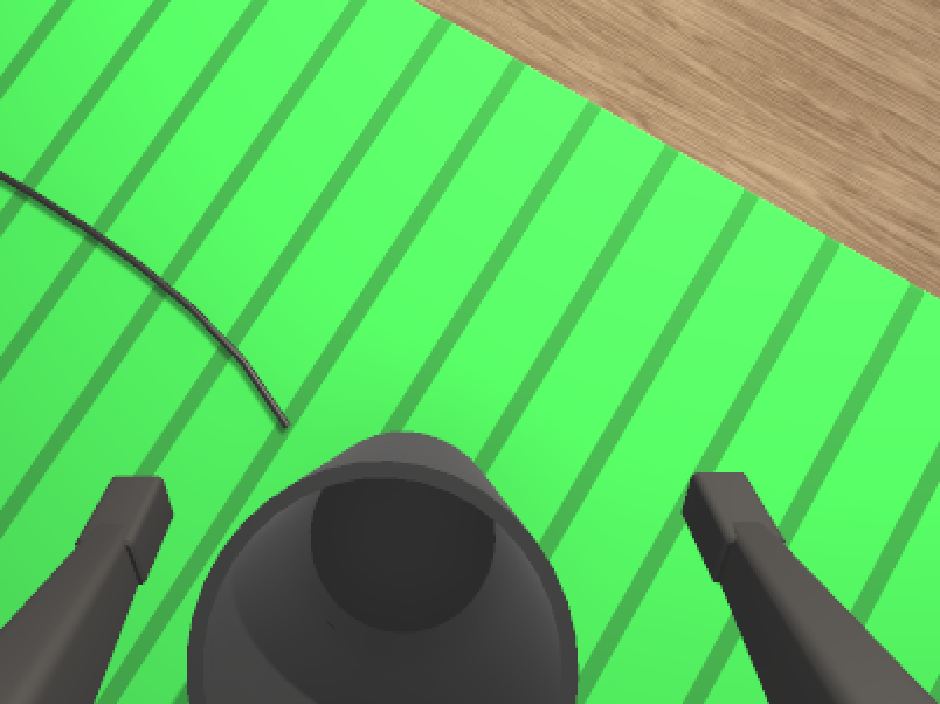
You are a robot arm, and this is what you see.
The lateral and vertical move bringing the gripper in line with the mug is 0.5 inches to the left and 3.6 inches down.
The end effector points straight at the spot at pixel (415, 17) after shifting 0.1 inches to the left and 2.4 inches up.
The gripper's remaining advance to be level with the mug is 0.9 inches.
